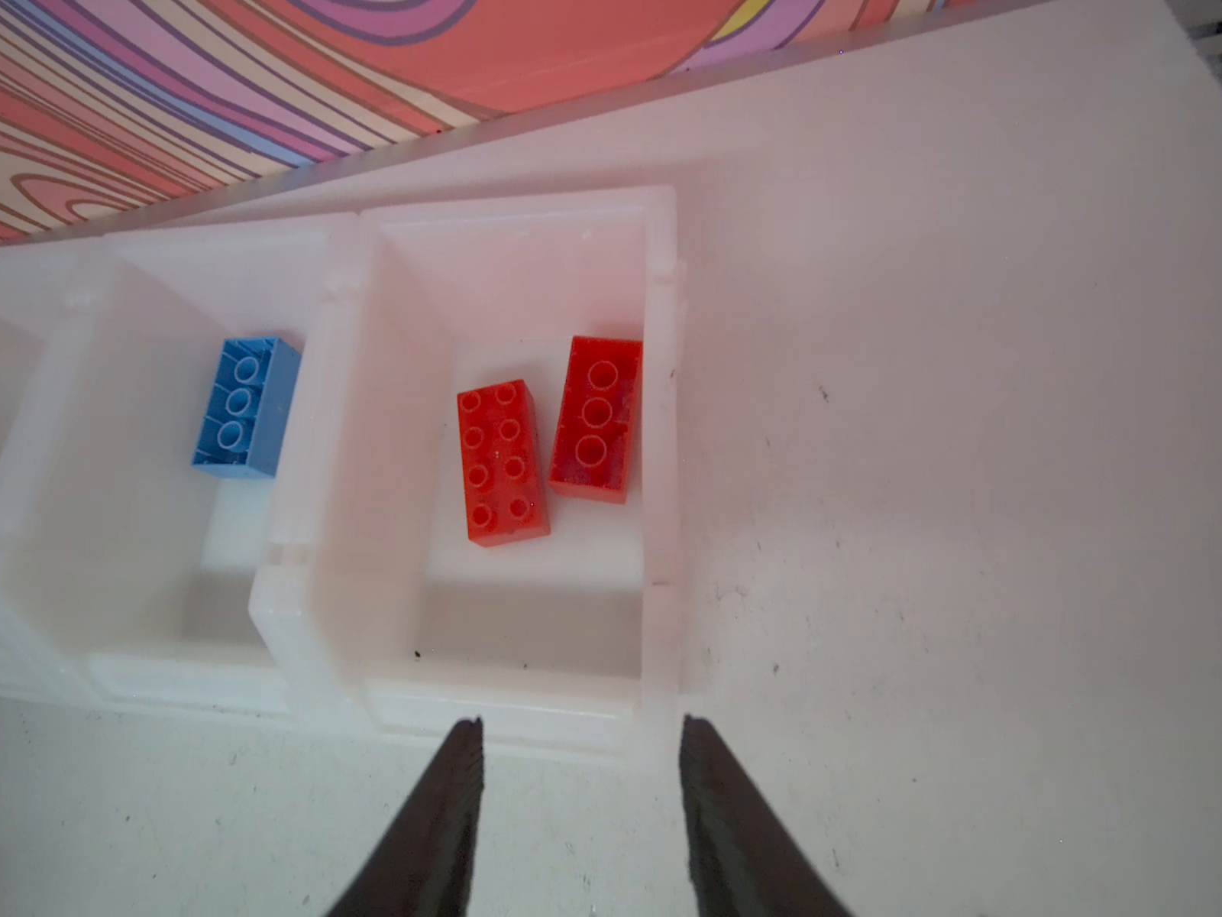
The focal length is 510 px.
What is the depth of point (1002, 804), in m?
0.18
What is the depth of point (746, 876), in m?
0.06
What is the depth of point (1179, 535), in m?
0.19
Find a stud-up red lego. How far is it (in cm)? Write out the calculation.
Position in the image: (499, 418)
Endpoints: (490, 387), (510, 541)
Size in pixels = √((510 - 490)² + (541 - 387)²) = 155 px
Physical size ≈ 6.5 cm
Distance from the camera = focal length × physical size / size in pixels = 510 × 6.5 / 155 = 21.4 cm
